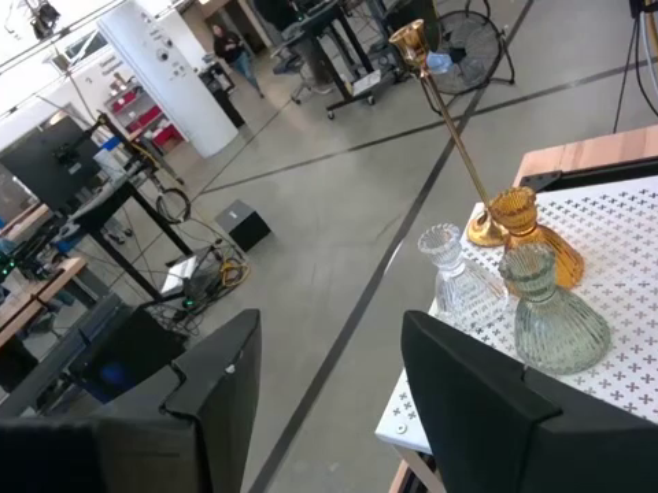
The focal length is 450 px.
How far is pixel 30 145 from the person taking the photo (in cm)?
259.2

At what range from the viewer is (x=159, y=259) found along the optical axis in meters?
3.955

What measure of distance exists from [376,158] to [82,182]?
2048 millimetres

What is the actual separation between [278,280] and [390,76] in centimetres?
255.8

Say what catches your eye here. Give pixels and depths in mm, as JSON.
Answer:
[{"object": "stand", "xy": [639, 295], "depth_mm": 371}]

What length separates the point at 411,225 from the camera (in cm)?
246.8

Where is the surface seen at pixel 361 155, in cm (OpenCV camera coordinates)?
(24.5, -71.6, 353.0)

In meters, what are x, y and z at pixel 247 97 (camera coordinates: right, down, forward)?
(-1.187, -2.147, 6.339)

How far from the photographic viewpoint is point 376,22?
4.182m

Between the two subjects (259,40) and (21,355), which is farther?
(259,40)

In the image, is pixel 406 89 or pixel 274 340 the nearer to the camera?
pixel 274 340

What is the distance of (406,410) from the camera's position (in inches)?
15.80

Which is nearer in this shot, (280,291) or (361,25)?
(280,291)

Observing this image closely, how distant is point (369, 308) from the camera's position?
2.143m

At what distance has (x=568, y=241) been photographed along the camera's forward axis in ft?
1.485

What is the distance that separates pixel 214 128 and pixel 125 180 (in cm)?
300.6

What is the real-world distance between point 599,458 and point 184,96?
6.019 m

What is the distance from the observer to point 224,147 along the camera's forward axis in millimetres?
6011
